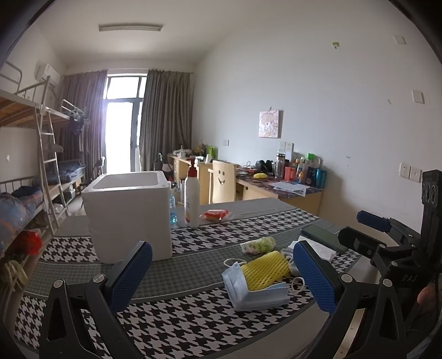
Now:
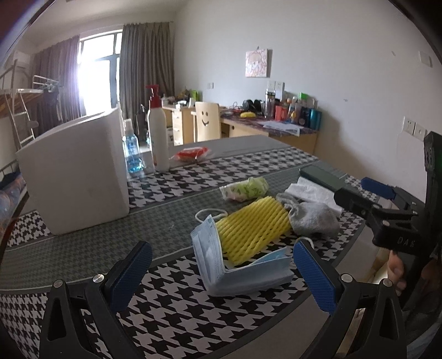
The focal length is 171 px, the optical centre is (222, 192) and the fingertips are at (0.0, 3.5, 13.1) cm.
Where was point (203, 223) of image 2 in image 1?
[231, 267]
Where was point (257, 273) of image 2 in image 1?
[267, 296]
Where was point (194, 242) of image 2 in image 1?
[225, 278]
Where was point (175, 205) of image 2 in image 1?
[207, 254]
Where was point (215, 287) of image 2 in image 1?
[241, 303]
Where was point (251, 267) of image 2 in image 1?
[264, 290]
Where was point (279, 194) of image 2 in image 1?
[283, 249]
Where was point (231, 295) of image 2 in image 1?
[249, 310]
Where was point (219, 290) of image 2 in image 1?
[243, 305]
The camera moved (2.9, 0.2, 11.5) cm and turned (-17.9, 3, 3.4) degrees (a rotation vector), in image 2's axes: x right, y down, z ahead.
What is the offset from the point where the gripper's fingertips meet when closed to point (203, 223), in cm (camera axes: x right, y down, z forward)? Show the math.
Same point in image 1: (231, 267)
Lens distortion: too large to triangulate
Depth by eye: about 20.4 cm
Right of the camera = (x - centre x) * depth / focal length = (203 - 222) * 20.4 / 171 = -2.3 cm
Down from the camera = (y - centre y) * depth / focal length = (223 - 192) * 20.4 / 171 = 3.7 cm
Offset = (right, down, depth) - fingertips = (-2.3, 3.7, 20.4) - (0.0, 3.5, 13.1) = (-2.3, 0.2, 7.3) cm
Between the fingers? no
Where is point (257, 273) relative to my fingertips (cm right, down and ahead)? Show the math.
Same point in image 1: (267, 296)
Lens distortion: too large to triangulate
Depth by eye: about 14.5 cm
Right of the camera: about 3.3 cm
Down from the camera: about 7.7 cm
Offset = (right, down, depth) - fingertips = (3.3, 7.7, 14.5) - (0.0, 3.5, 13.1) = (3.3, 4.2, 1.4) cm
Between the fingers? no
